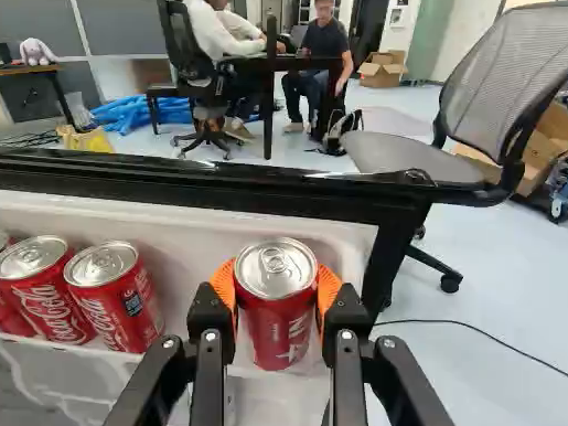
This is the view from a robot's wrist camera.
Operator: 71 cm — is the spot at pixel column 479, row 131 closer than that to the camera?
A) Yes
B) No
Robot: B
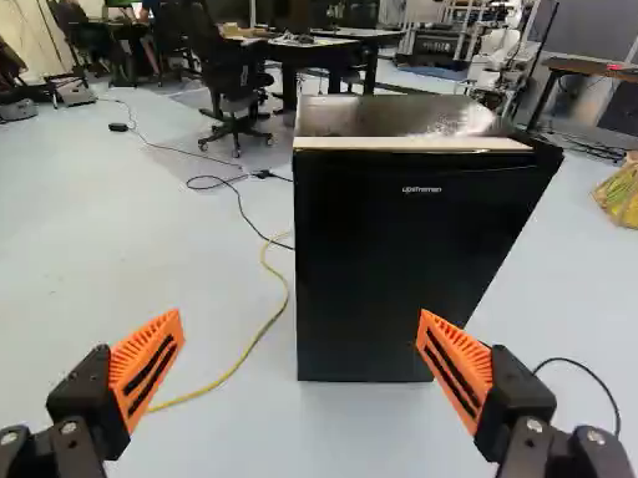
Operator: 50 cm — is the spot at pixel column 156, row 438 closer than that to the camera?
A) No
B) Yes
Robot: A
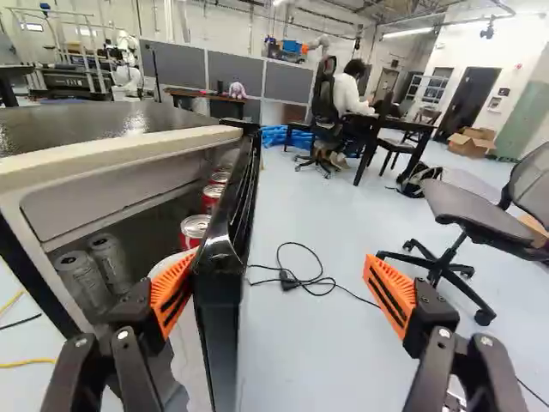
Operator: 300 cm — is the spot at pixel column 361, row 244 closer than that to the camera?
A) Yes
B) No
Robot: A
